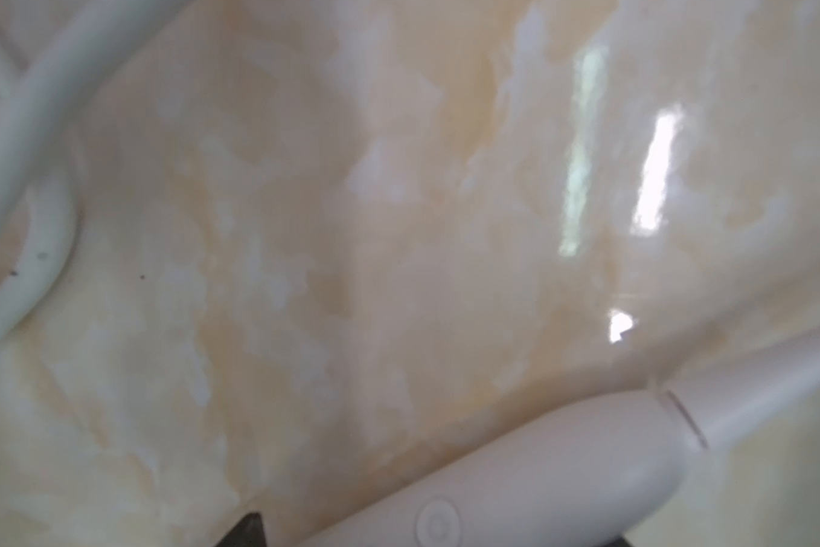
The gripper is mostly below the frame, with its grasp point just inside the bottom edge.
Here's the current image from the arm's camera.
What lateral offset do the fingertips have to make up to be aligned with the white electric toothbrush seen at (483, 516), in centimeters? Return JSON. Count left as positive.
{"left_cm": -1.1}

